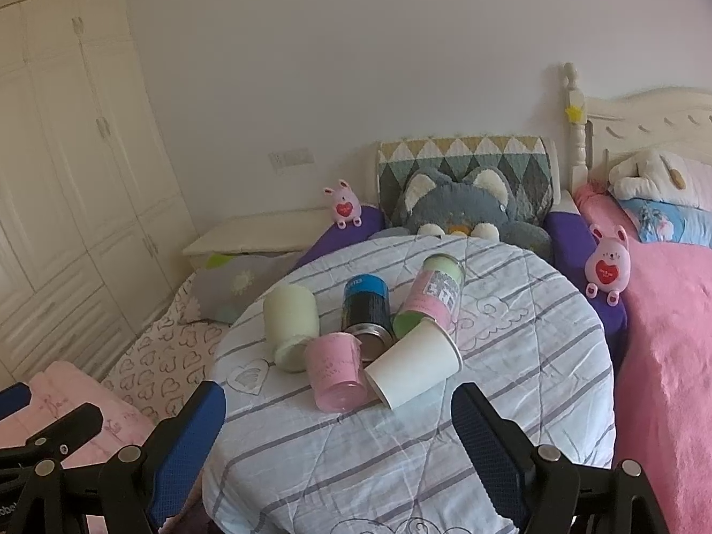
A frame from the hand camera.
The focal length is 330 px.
Input: Do you know how wide the white cup seen at (427, 356) is in inches? A rough figure will do.
Output: 2in
Input: Figure out the length of the white cup seen at (427, 356). I need it in inches. A rough figure will do.
Output: 4in
